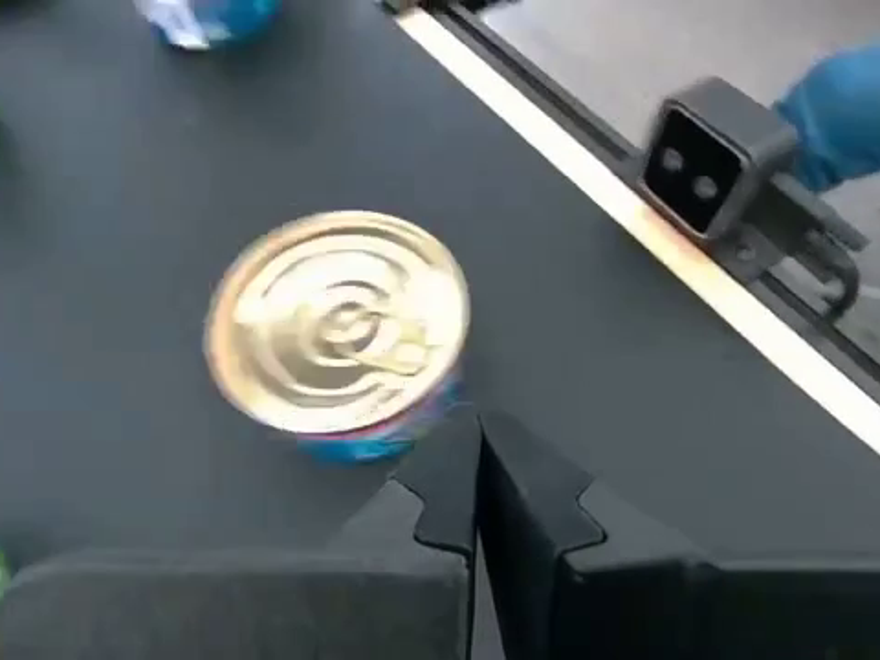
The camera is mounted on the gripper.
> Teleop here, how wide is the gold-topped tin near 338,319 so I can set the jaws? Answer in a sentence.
The gold-topped tin near 338,319 is roughly 8.8 cm across.
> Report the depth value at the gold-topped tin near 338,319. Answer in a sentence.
The distance from the camera to the gold-topped tin near 338,319 is 20.3 cm.
